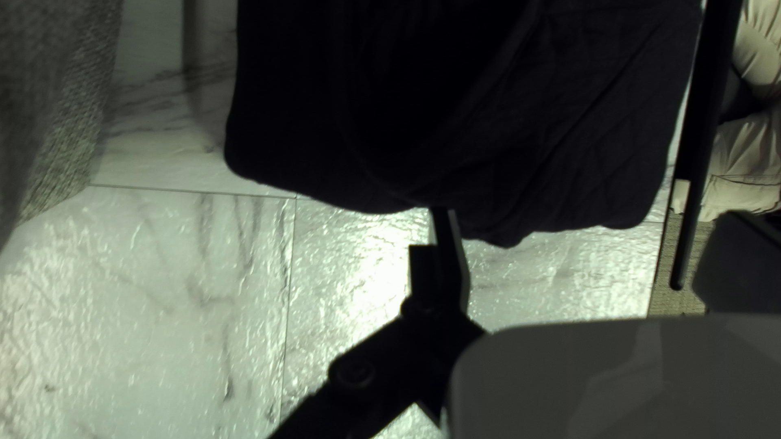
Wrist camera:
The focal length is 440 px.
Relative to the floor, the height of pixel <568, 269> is zero centimetres.
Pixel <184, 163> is zero centimetres above the floor.
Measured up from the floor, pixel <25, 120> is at ten centimetres.
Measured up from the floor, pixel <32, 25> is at ten centimetres.
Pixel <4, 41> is ten centimetres above the floor.
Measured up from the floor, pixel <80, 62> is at three centimetres.
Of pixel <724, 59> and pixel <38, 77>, pixel <38, 77> is higher.
